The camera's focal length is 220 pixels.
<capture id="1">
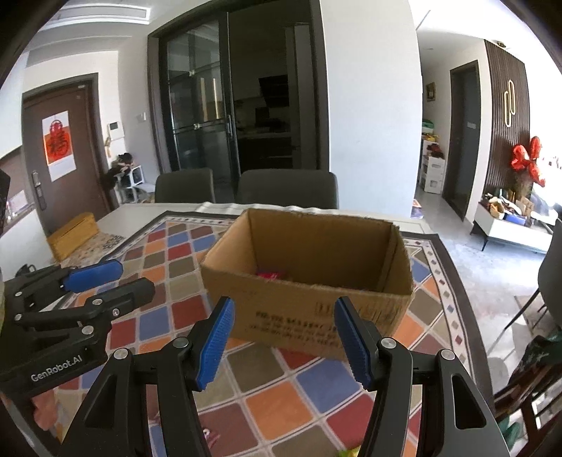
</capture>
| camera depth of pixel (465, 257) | 4.9 ft |
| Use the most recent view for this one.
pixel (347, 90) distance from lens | 3.4 ft |
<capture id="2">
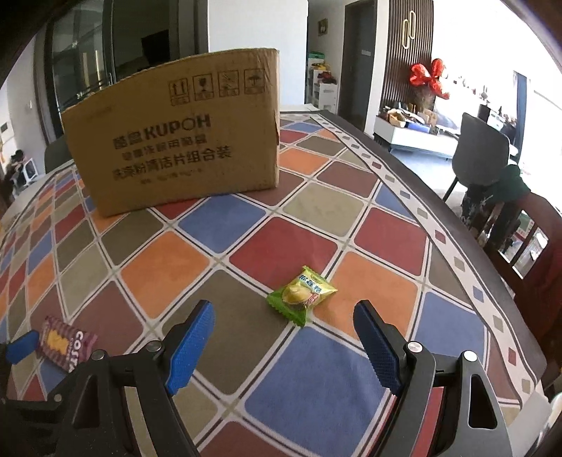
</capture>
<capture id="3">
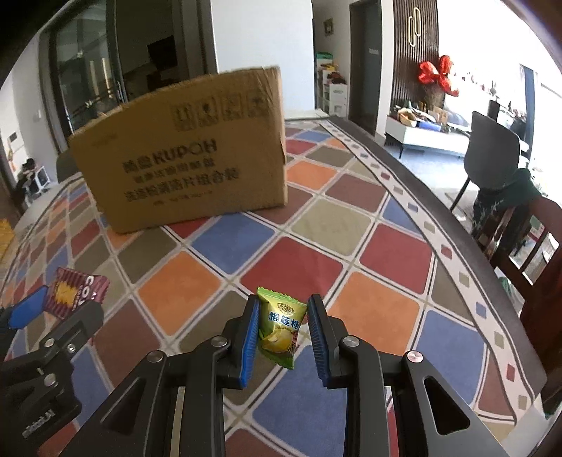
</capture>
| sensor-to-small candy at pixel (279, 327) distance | 0.3 ft |
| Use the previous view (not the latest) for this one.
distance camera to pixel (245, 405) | 0.3 ft |
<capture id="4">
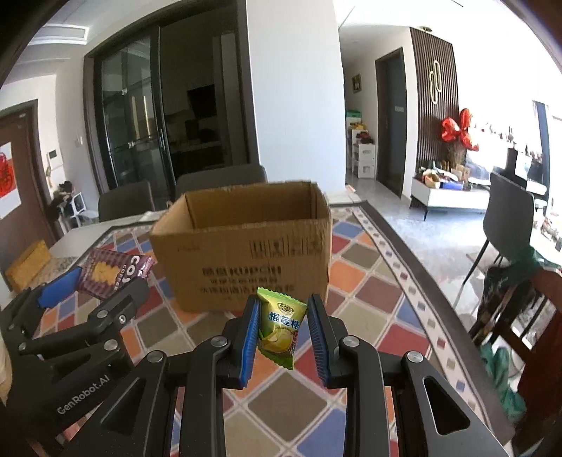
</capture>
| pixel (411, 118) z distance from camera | 6.3 ft |
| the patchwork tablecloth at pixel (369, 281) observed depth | 1.2 ft |
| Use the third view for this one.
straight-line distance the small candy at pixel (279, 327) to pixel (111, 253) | 0.8 ft |
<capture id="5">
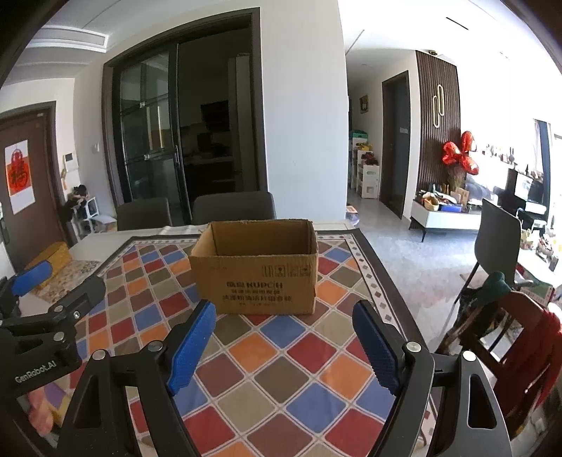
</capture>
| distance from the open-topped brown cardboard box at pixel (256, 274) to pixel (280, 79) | 4.7 ft |
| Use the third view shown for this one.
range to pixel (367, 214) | 0.8 ft |
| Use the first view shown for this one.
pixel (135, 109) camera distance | 4.7 ft |
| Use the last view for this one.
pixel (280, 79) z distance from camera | 3.9 ft |
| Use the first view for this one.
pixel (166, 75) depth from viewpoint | 4.3 ft |
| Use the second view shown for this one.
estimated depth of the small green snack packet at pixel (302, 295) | 0.4 ft |
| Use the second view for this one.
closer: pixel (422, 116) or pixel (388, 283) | Pixel (388, 283) |
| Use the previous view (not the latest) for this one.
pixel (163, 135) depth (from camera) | 4.4 ft |
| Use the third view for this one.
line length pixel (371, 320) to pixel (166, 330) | 0.5 ft |
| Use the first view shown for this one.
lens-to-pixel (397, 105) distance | 3.2 ft |
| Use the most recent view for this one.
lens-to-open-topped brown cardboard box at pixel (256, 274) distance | 1.2 ft |
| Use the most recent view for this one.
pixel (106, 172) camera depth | 4.9 ft |
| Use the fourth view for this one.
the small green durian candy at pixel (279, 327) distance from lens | 0.3 ft |
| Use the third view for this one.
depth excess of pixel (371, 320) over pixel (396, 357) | 0.3 ft |
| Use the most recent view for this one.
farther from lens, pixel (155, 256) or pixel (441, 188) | Pixel (441, 188) |
